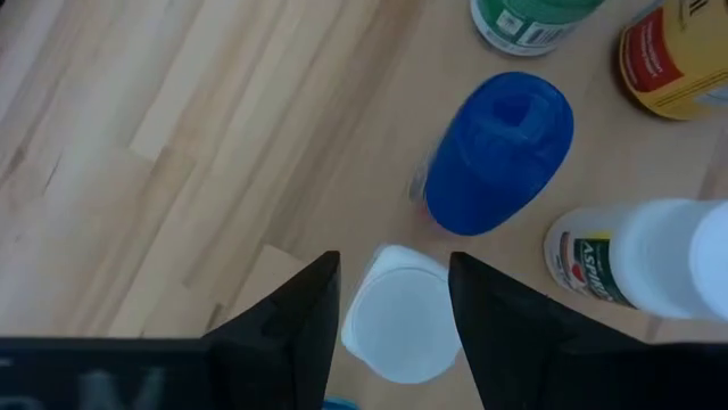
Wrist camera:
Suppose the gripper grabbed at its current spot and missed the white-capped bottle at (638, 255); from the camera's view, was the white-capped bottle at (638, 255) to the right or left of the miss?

Right.

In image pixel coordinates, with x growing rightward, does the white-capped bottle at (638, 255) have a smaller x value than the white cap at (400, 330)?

No.

